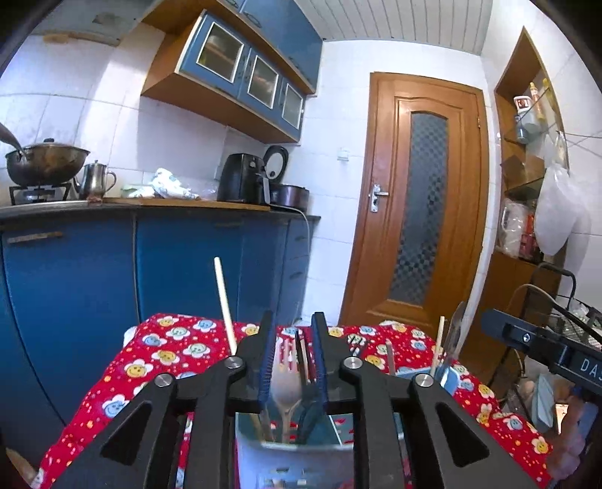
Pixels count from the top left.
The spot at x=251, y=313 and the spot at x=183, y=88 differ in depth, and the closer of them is the spot at x=183, y=88.
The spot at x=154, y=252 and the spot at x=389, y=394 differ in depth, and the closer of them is the spot at x=389, y=394.
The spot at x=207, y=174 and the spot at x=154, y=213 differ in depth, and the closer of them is the spot at x=154, y=213.
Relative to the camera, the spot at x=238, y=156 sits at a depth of 112.0 centimeters.
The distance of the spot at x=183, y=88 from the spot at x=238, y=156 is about 48.3 centimeters.
